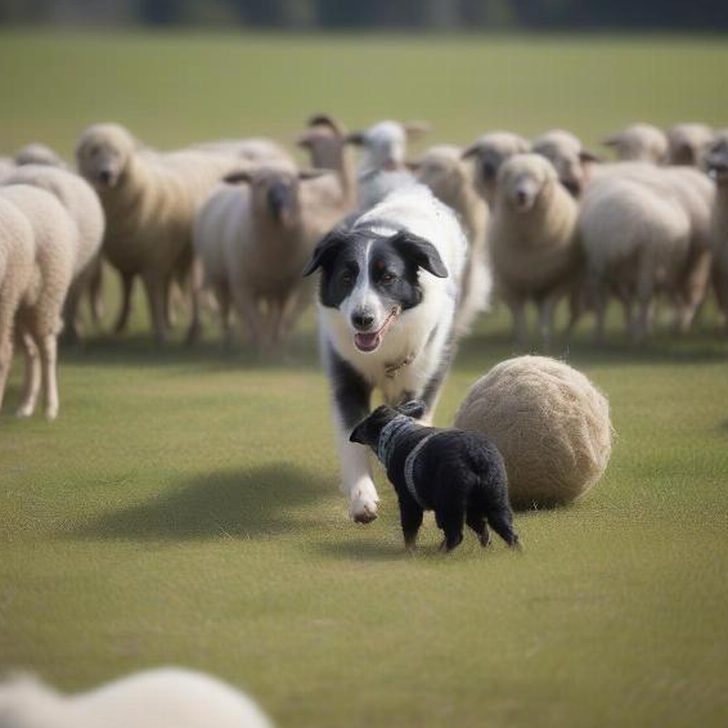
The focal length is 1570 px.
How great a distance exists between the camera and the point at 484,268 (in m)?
11.3

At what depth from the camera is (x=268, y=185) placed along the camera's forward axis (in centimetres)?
1195

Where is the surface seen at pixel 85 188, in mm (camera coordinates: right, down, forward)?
(-1949, -1229, 11014)

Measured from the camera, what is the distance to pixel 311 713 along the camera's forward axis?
14.6 ft

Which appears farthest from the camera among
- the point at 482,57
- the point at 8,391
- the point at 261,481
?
the point at 482,57

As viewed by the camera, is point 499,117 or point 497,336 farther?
point 499,117

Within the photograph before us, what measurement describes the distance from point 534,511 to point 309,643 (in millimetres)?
1967

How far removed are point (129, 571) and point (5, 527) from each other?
1003 mm

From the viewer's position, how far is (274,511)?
6938 millimetres

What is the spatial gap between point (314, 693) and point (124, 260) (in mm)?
8463

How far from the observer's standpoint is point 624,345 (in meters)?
12.3

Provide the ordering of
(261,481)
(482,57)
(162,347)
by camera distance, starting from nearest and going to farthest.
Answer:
(261,481) → (162,347) → (482,57)

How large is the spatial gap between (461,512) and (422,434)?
43cm

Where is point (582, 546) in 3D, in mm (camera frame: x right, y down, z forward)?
(857, 715, 6192)

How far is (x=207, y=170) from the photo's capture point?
46.0 ft

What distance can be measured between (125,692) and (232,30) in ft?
225

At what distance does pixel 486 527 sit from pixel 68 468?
2.61m

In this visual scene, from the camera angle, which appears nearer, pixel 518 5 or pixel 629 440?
pixel 629 440

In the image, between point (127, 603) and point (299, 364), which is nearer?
point (127, 603)

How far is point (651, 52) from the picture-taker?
56.6m

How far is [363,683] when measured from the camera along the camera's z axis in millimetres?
4659

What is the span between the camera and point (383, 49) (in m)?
60.0

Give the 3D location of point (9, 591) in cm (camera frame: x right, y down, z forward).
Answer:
(-129, 82, 571)
